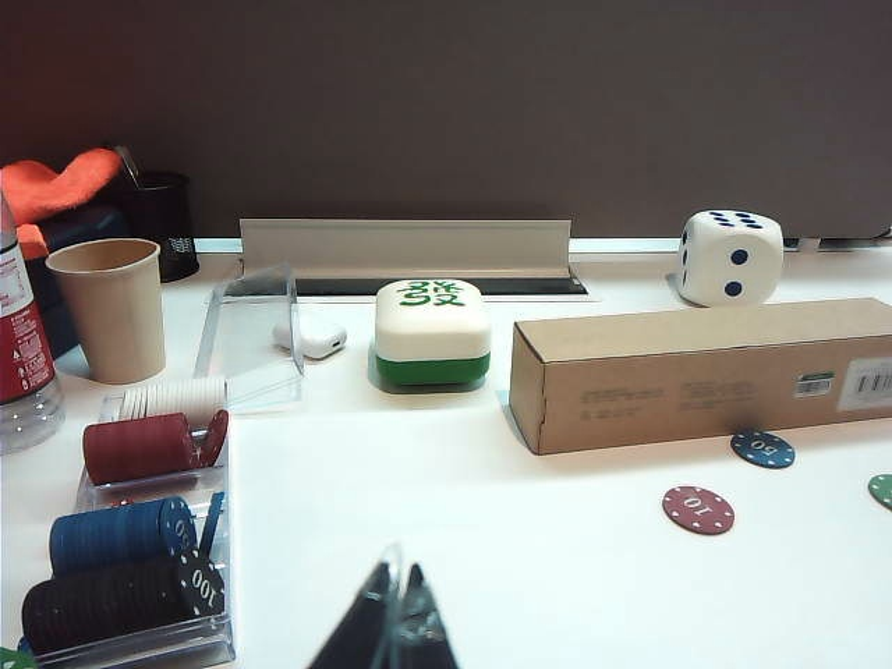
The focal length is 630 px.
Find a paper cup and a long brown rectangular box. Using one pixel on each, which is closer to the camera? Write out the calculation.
Paper cup: at (109, 282), depth ≈ 44.1 cm
Long brown rectangular box: at (600, 382), depth ≈ 39.3 cm
Compare the depths: 39.3 < 44.1
Answer: long brown rectangular box
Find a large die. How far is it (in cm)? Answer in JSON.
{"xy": [729, 264], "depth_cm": 60.6}
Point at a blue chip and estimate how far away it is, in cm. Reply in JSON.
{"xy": [763, 449], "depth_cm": 41.3}
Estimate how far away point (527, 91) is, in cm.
67.8
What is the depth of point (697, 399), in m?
0.413
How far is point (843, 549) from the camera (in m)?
0.337
